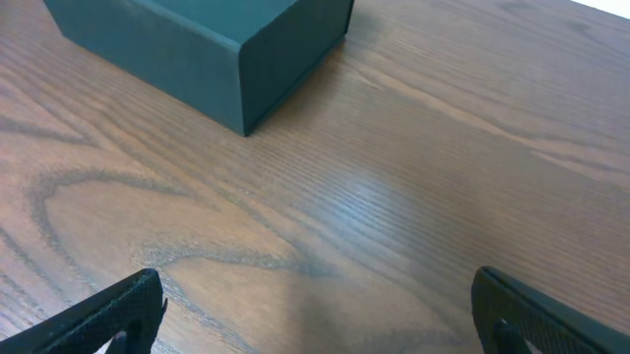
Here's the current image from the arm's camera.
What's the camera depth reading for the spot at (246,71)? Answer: 20.4 cm
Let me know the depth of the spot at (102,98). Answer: 25.4 cm
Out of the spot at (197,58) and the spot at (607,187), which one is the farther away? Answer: The spot at (607,187)
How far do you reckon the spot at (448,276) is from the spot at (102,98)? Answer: 29.0 cm
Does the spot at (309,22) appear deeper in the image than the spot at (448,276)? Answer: Yes
